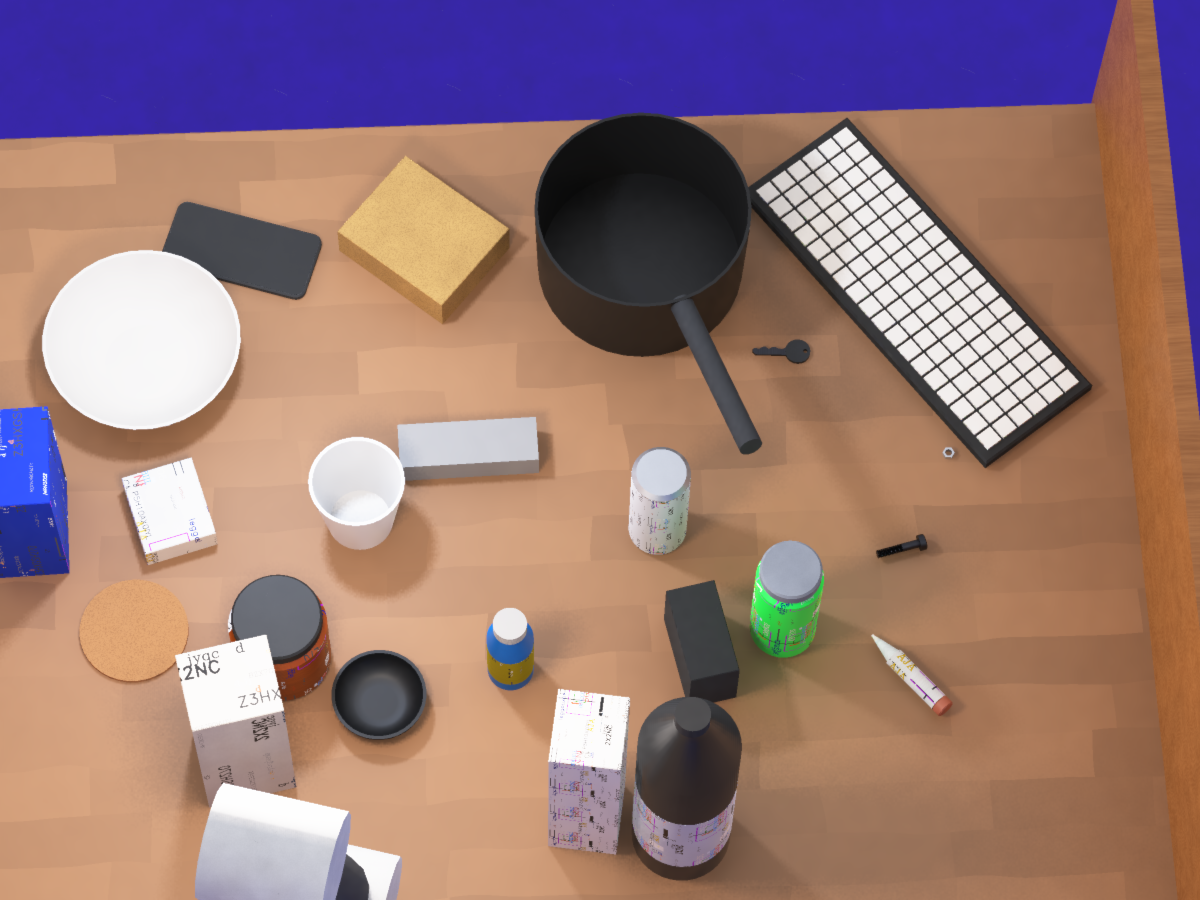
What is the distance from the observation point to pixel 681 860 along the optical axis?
11.873 feet

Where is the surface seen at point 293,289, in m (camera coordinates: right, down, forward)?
(-0.288, -0.151, 3.890)

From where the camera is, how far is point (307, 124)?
4841 mm

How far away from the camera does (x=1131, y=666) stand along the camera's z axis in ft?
12.33

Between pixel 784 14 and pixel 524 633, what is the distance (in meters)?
1.46

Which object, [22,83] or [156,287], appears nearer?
[156,287]

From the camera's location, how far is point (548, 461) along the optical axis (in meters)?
3.83

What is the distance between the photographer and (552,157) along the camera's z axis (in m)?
3.83

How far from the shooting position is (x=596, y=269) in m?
3.91

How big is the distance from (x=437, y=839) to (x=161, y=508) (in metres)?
0.40

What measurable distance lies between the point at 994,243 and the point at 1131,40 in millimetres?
267

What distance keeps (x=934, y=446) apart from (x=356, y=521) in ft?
1.77

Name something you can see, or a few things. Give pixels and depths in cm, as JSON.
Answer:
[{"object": "cup", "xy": [357, 490], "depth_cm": 381.4}, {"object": "coaster", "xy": [133, 630], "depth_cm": 375.6}]

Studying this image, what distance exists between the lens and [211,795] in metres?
3.67

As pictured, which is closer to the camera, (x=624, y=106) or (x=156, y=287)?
(x=156, y=287)

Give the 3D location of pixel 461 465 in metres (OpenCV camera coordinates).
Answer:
(-0.127, 0.014, 3.800)

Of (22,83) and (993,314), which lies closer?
(993,314)

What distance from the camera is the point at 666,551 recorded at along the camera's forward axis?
378.8 centimetres
